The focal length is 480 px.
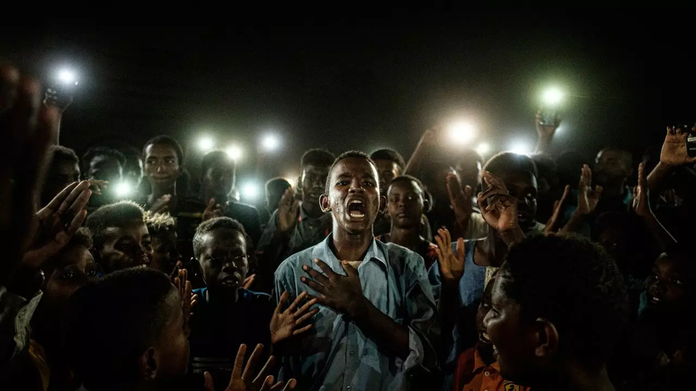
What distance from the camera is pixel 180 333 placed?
214cm

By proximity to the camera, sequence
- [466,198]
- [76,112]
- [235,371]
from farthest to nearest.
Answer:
1. [76,112]
2. [466,198]
3. [235,371]

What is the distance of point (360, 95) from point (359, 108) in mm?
803

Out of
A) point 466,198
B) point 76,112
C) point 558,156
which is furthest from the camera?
point 76,112

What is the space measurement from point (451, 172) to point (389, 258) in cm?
265

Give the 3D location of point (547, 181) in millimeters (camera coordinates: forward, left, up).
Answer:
(6215, -2590, 180)

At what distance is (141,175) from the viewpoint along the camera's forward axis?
6309 mm

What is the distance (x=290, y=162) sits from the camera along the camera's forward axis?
29.0m

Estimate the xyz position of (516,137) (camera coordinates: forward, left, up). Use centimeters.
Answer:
(2067, -728, 253)

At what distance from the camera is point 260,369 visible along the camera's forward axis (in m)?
3.15

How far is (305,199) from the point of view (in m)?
5.34

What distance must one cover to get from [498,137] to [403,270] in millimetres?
19125

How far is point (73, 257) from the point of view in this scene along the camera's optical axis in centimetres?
282

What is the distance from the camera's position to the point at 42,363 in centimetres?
252

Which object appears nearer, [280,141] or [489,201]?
[489,201]

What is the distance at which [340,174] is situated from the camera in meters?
3.35

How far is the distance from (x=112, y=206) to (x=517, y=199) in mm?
3166

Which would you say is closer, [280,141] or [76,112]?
[76,112]

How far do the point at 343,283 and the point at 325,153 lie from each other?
2.97 metres

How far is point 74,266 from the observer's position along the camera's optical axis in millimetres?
2812

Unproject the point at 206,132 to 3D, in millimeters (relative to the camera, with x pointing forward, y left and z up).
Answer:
(24469, 7249, 3242)

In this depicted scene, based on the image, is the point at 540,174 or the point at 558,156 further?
the point at 558,156

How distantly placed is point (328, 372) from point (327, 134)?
24590 millimetres
